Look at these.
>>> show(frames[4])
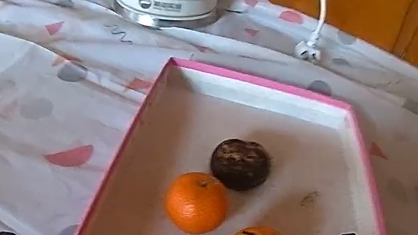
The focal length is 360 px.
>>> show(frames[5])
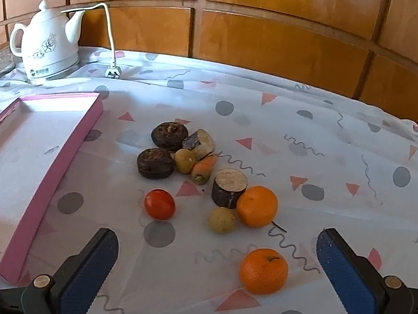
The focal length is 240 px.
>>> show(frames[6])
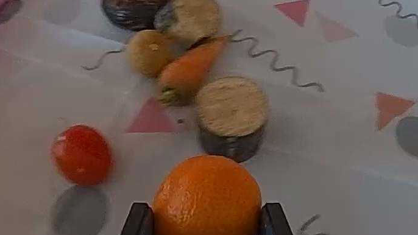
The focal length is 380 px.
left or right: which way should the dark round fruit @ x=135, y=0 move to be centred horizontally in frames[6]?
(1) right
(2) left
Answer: (1) right
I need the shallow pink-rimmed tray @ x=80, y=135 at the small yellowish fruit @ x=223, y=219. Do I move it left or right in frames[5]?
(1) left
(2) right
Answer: (2) right
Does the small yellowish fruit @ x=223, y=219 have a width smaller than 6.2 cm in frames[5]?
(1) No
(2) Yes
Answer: (2) Yes
